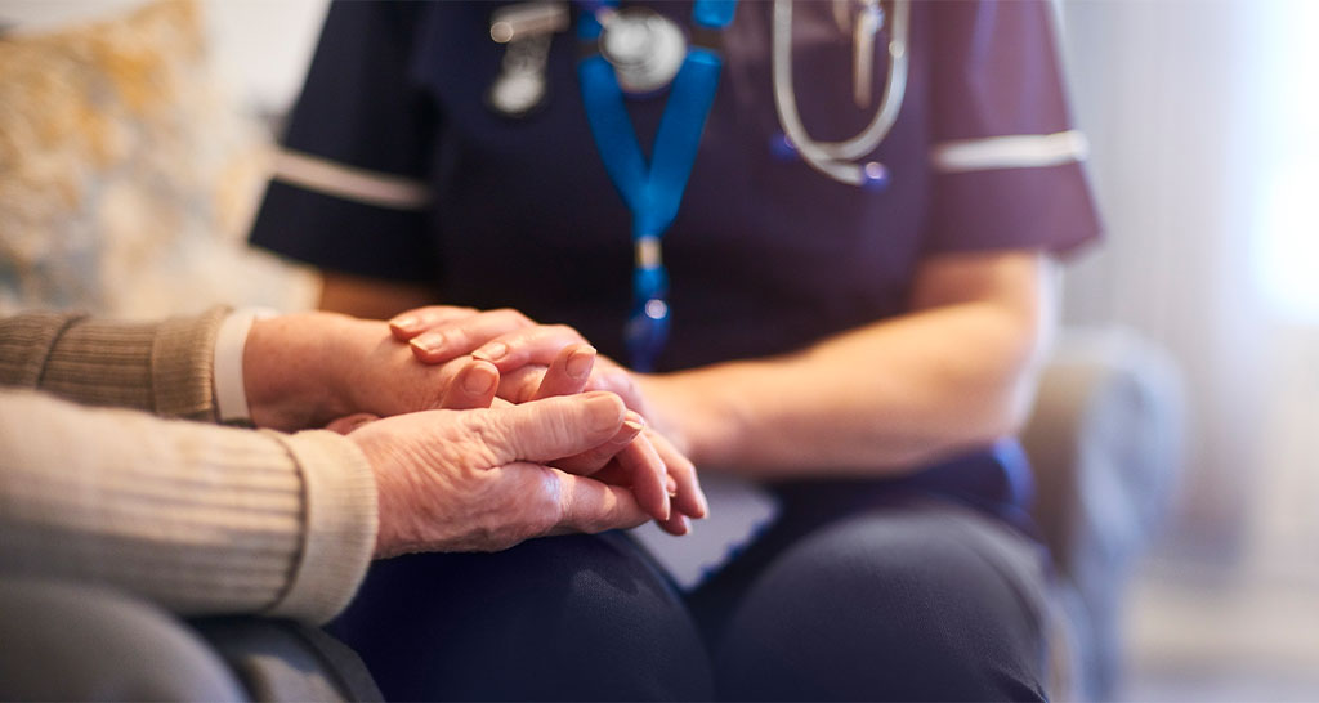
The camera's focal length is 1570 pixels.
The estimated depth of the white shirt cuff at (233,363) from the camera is 32.5 inches.
